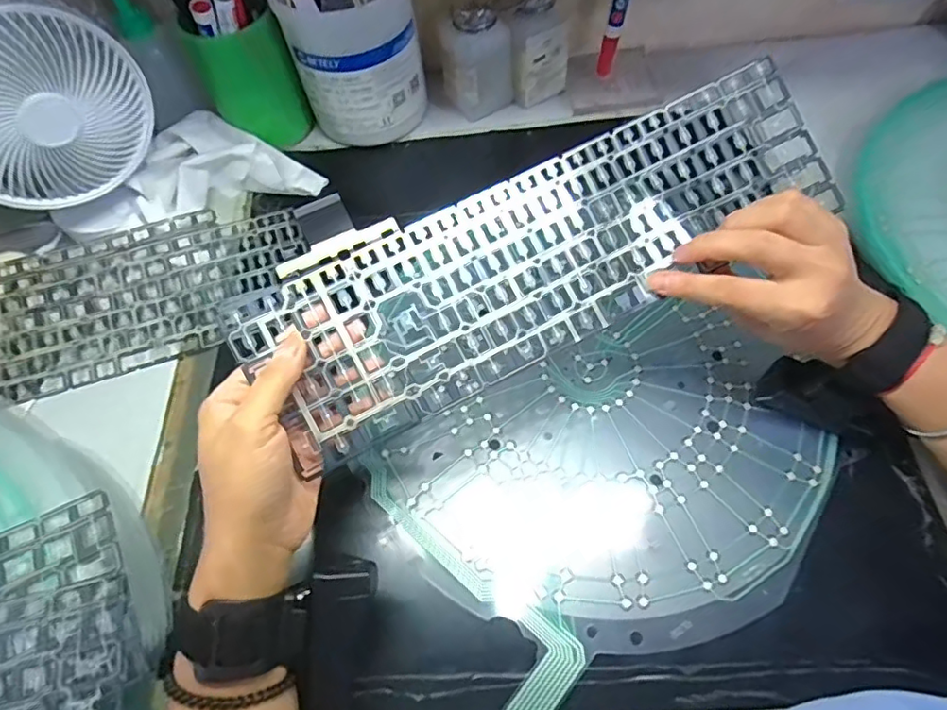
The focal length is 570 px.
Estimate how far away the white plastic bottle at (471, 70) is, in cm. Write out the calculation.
Endpoints: (471, 6), (482, 118)
Real size ~ 10.6 cm
Apparent size = sqrt((482 - 471)**2 + (118 - 6)**2) = 113 px
Distance from the camera = focal length * real size / apparent size = 570 * 10.6 / 113 = 53.5 cm
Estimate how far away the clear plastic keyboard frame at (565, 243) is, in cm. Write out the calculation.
Endpoints: (246, 375), (789, 96)
Real size ~ 36.0 cm
Apparent size = sqrt((789 - 246)**2 + (375 - 96)**2) = 610 px
Distance from the camera = focal length * real size / apparent size = 570 * 36.0 / 610 = 33.6 cm
